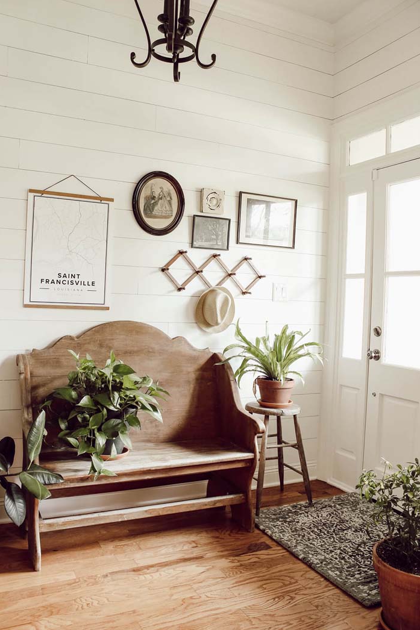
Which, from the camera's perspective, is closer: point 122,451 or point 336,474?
point 122,451

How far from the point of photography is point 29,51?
106 inches

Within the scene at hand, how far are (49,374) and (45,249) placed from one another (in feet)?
2.23

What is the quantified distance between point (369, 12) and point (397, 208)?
1.29 meters

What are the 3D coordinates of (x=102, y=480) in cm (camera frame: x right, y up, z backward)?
(-50, -77, -235)

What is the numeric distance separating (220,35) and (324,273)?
1711 mm

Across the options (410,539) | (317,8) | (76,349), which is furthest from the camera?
(317,8)

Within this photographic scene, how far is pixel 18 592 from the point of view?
2.11m

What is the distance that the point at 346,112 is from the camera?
11.5 ft

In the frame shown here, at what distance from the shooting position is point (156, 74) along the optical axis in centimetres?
302

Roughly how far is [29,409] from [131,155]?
1532 millimetres

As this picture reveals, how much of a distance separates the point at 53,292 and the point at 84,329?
10.5 inches

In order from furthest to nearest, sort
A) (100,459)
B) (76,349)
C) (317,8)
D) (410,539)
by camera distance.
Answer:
1. (317,8)
2. (76,349)
3. (100,459)
4. (410,539)

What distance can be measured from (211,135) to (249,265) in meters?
0.86

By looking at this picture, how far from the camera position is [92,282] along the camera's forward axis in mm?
2878

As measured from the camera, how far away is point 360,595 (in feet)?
7.04

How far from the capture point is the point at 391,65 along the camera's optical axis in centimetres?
315

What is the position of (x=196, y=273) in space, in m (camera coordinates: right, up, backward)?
(-0.08, 0.26, -3.15)

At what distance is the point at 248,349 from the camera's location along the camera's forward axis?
3106 millimetres

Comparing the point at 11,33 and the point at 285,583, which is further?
the point at 11,33

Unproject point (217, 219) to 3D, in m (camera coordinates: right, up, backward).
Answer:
(0.05, 0.60, -3.21)

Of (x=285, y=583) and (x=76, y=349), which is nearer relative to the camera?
(x=285, y=583)

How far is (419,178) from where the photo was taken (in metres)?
2.96
